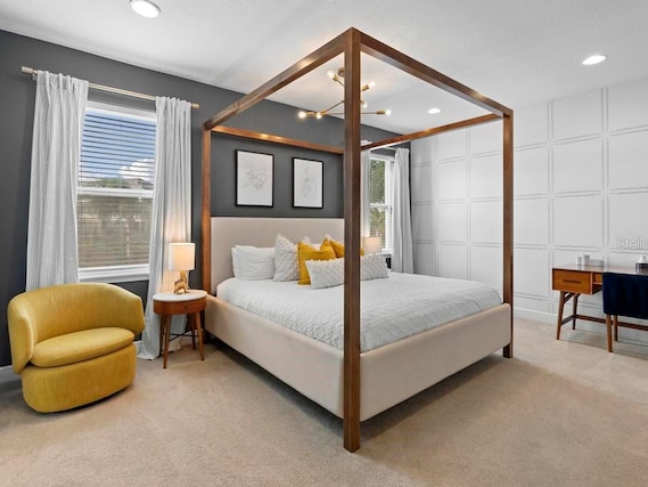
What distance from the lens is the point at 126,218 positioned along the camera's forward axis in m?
3.39

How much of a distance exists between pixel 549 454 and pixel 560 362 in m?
1.56

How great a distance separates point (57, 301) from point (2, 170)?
1081mm

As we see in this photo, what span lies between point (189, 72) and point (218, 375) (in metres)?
2.78

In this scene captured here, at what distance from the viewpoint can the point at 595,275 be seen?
3.55 meters

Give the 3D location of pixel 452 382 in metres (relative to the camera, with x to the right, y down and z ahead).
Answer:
(0.99, 1.06, 2.83)

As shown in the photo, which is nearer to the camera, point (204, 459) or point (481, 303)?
point (204, 459)

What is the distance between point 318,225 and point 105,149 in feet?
7.71

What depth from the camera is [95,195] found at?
127 inches

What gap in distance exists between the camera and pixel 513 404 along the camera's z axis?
2.47m

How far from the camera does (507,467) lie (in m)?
1.83

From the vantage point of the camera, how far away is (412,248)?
19.0 feet

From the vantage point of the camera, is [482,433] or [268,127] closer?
[482,433]

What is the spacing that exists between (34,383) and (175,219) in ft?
5.53

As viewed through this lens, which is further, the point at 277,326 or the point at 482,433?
the point at 277,326

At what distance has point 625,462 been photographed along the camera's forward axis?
186 cm

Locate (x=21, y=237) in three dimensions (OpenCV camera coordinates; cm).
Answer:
(-234, -4, 282)

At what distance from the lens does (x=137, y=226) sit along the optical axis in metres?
3.46

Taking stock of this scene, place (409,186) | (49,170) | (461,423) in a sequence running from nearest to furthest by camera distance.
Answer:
(461,423) < (49,170) < (409,186)

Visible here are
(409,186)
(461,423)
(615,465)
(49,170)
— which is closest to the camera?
(615,465)

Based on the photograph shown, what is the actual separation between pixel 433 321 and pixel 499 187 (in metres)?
3.02

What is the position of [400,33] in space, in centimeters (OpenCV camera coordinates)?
(58, -158, 278)

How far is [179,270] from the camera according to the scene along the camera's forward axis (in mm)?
3388
